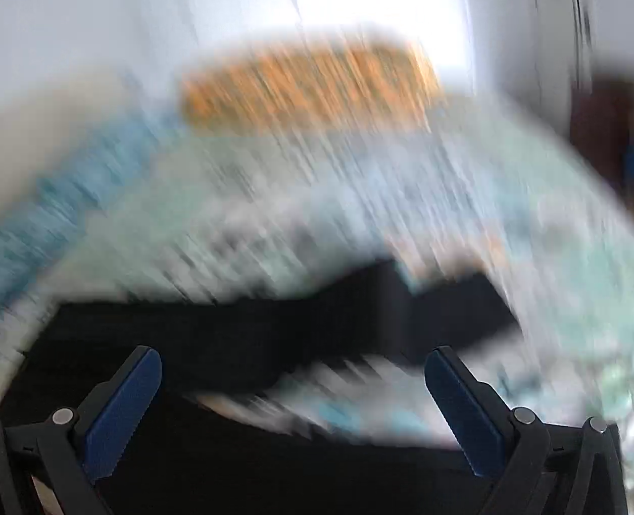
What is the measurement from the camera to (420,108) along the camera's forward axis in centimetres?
92.3

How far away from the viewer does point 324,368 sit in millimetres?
343

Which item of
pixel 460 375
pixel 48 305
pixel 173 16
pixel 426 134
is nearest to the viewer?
pixel 460 375

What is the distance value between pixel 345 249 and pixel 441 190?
243 millimetres

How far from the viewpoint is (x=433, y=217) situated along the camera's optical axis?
1.684ft

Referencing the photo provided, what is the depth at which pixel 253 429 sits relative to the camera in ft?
0.931

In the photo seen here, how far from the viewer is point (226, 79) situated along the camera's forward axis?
0.916m

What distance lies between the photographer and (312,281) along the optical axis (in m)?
0.456

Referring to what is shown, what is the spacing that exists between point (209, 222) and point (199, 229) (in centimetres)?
2.7

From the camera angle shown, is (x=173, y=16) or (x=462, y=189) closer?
(x=462, y=189)

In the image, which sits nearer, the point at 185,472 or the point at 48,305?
the point at 185,472

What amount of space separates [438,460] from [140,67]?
263.1 centimetres

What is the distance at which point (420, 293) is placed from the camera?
0.402 meters

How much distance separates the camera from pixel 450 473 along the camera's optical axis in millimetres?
218

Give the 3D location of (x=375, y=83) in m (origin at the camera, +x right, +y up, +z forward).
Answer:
(0.194, 0.549, 0.865)

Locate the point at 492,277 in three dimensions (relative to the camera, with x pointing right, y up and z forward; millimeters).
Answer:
(254, -29, 397)

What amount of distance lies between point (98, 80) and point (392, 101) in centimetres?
150.5

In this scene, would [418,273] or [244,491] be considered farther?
[418,273]

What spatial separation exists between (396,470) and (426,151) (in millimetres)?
675

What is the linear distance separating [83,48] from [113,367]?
1.836 metres

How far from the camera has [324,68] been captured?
86.0 centimetres

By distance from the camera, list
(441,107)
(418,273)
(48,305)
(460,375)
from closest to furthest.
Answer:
(460,375) → (418,273) → (48,305) → (441,107)

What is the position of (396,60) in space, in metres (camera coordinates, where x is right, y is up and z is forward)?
(0.262, 0.612, 0.811)
